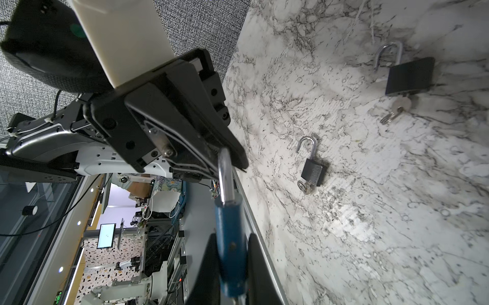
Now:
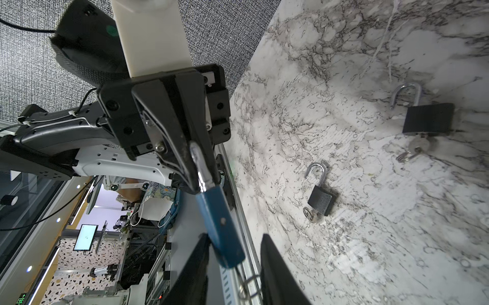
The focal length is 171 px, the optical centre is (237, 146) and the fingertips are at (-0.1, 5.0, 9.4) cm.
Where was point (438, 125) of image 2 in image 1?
[418, 82]
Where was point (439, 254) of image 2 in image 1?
[422, 207]
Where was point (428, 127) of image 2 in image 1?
[409, 85]
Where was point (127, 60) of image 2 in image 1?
[104, 66]
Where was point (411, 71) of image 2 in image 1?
[393, 28]
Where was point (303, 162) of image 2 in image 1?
[295, 137]
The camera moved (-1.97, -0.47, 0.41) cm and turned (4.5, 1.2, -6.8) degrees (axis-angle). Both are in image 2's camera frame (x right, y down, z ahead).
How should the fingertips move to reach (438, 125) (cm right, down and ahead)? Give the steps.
Same point in image 1: (418, 82)
Lens distortion: small
Without the rotation = (418, 82) rotated by (-4.5, -1.2, 6.8) degrees = (412, 119)
Shift in x = 412 - 438 = -26 px
Pixels from centre = 412 - 237 = 175 px
Depth = (focal length * move right - pixels from centre * move ahead) / shift = (171 * (-1.97) - 175 * 0.41) / (-26) = (-336.87 - 71.75) / (-26) = -408.62 / (-26) = 15.7 cm
Right of the camera ~ 18.5 cm
Down from the camera ~ -1.7 cm
Offset = (right, down, depth) - fingertips = (18.5, -1.7, 15.7) - (-0.1, 5.0, 9.4) = (18.6, -6.7, 6.3) cm
Is that point where the fingertips would close? no
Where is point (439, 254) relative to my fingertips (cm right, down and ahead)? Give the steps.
Same point in image 1: (422, 207)
Lens distortion: small
Without the rotation = (422, 207) rotated by (-4.5, -1.2, 6.8) degrees = (412, 243)
Shift in x = 412 - 439 = -27 px
Pixels from centre = 412 - 237 = 175 px
Depth = (focal length * move right - pixels from centre * move ahead) / shift = (171 * (-1.97) - 175 * 0.41) / (-27) = (-336.87 - 71.75) / (-27) = -408.62 / (-27) = 15.1 cm
Right of the camera ~ 17.9 cm
Down from the camera ~ 8.9 cm
Offset = (right, down, depth) - fingertips = (17.9, 8.9, 15.1) - (-0.1, 5.0, 9.4) = (18.0, 3.9, 5.7) cm
Is that point where the fingertips would close? no
